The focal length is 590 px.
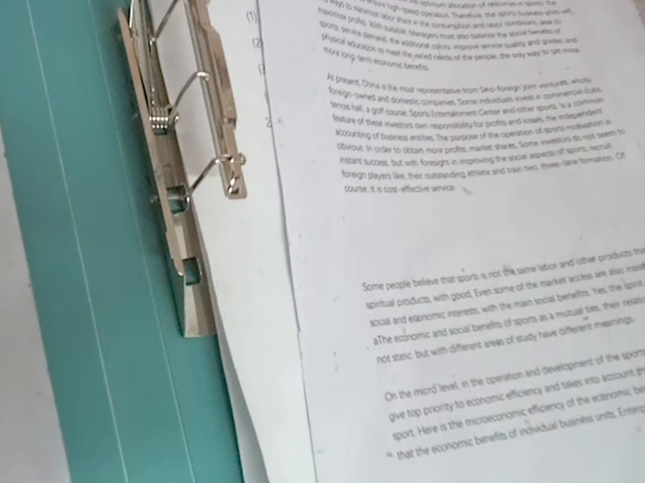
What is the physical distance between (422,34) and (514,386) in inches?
6.15

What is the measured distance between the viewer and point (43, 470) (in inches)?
5.48

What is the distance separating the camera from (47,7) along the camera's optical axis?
166mm

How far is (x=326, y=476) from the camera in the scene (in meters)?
0.204

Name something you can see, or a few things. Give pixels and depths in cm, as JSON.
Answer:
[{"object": "teal folder", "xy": [45, 177], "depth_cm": 15.6}]

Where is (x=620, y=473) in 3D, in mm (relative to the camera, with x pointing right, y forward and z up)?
(115, 260, -87)

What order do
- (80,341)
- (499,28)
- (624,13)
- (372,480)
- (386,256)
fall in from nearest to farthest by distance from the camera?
(80,341) → (372,480) → (386,256) → (499,28) → (624,13)

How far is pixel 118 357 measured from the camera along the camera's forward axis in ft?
0.530

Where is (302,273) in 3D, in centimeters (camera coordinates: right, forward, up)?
(-0.9, 21.5, -1.1)

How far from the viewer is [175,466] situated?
169 millimetres

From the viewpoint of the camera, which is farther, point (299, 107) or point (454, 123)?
point (454, 123)

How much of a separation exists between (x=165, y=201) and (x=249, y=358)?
55 millimetres

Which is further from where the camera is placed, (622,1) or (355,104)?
(622,1)

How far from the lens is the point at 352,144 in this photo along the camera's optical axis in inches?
9.75

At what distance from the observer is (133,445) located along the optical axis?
160mm

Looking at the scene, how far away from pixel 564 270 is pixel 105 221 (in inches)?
8.30

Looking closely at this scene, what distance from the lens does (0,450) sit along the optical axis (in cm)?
13.3

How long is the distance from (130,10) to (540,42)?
24.9cm
